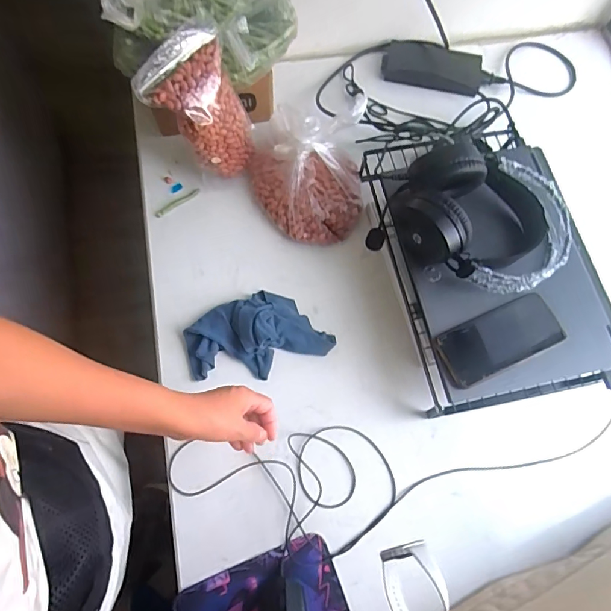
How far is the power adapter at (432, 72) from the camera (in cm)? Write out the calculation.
Edge pixels: (382, 57), (483, 77)
True span across the line of sight ≈ 20.0 cm
Span in the image = sqrt((483 - 382)^2 + (77 - 57)^2) = 103 px
Focal length ≈ 430 px
Depth = focal length * true span / span in the image = 430 * 20.0 / 103 = 83.5 cm
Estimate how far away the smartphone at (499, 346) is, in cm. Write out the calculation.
Edge pixels: (442, 366), (552, 312)
True span across the line of sight ≈ 16.1 cm
Span in the image = sqrt((552 - 442)^2 + (366 - 312)^2) = 123 px
Depth = focal length * true span / span in the image = 430 * 16.1 / 123 = 56.3 cm
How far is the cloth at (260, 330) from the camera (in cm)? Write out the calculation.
Edge pixels: (194, 380), (330, 334)
True span across the line of sight ≈ 21.5 cm
Span in the image = sqrt((330 - 194)^2 + (380 - 334)^2) = 144 px
Depth = focal length * true span / span in the image = 430 * 21.5 / 144 = 64.2 cm
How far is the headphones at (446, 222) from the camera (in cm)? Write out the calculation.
Edge pixels: (362, 177), (570, 250)
True span across the line of sight ≈ 30.1 cm
Span in the image = sqrt((570 - 362)^2 + (250 - 177)^2) = 220 px
Depth = focal length * true span / span in the image = 430 * 30.1 / 220 = 58.8 cm
